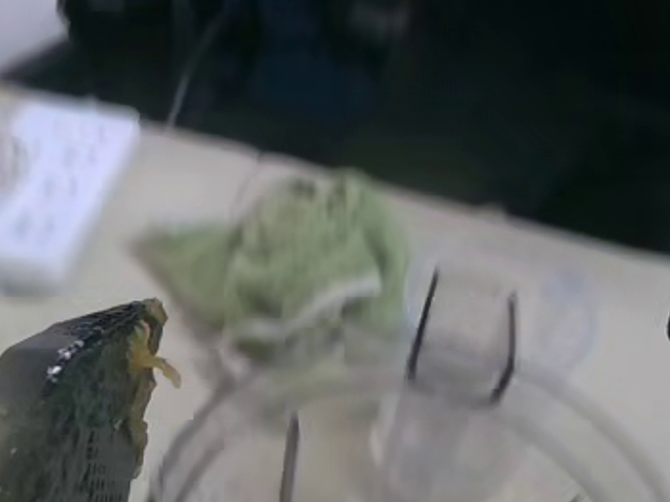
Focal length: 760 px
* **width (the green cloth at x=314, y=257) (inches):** 6
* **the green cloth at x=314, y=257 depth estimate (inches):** 18
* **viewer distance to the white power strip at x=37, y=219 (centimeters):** 47
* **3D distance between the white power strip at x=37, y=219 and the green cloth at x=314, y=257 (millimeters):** 176
